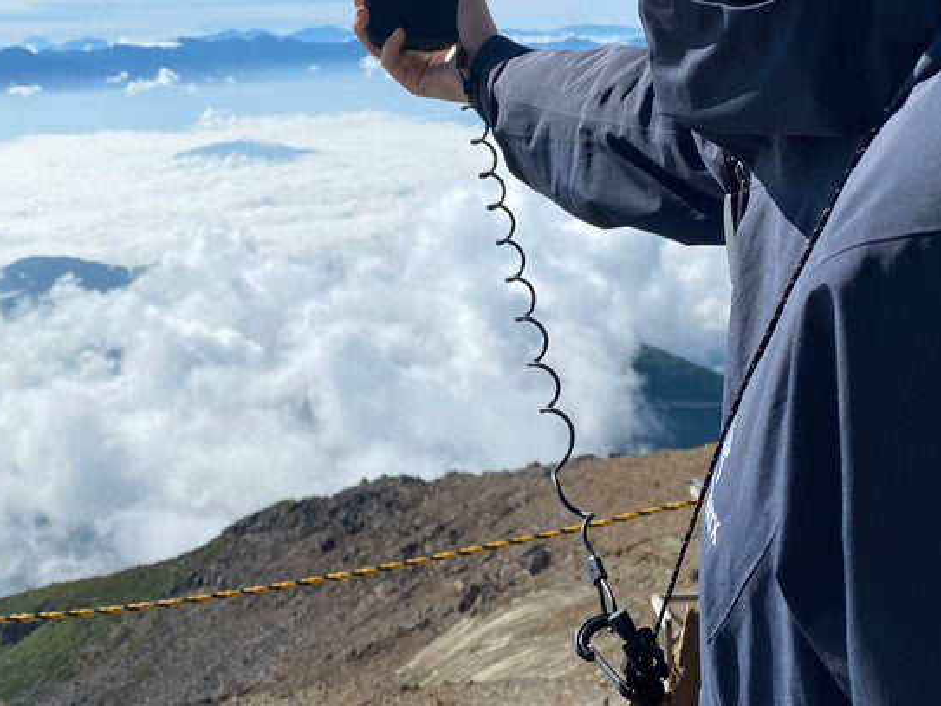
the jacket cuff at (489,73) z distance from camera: 1816 millimeters
